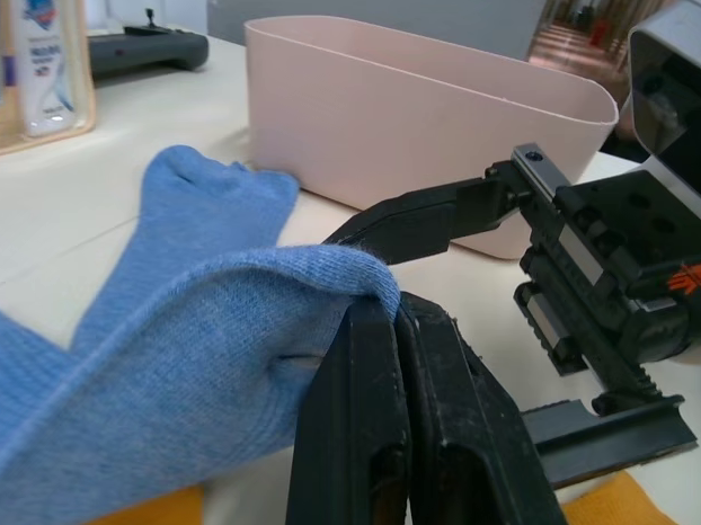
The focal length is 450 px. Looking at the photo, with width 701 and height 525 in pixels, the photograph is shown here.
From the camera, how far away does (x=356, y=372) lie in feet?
0.209

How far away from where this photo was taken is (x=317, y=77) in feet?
0.885

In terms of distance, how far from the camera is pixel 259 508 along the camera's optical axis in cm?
14.1

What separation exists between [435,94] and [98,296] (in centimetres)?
19.8

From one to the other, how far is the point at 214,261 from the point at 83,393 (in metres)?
0.034

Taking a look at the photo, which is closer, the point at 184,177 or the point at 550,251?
the point at 550,251

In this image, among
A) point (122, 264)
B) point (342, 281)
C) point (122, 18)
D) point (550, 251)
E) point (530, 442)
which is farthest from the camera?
point (122, 18)

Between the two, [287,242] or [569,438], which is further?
[287,242]

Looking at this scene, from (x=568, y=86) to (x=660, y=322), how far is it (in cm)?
30.3

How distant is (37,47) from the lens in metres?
0.290

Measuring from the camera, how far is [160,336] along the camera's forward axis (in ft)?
0.264

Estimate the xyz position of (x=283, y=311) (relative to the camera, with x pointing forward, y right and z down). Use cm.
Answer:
(8.6, -1.3, 0.9)

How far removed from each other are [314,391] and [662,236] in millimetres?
97

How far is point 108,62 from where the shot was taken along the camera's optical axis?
1.377 feet

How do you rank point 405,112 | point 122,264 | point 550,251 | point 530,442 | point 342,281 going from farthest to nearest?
point 405,112, point 122,264, point 550,251, point 342,281, point 530,442

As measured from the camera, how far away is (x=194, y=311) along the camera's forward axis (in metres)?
0.081

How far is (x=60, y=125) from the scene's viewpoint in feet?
1.056

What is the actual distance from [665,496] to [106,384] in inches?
7.84

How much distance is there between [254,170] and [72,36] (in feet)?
0.503

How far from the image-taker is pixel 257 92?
29.5 centimetres

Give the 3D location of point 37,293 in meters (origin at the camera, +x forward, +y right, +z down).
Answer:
(0.198, -0.140, 0.014)

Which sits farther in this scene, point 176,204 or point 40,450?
point 176,204

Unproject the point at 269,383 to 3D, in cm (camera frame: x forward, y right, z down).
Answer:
(9.2, -1.7, 2.5)
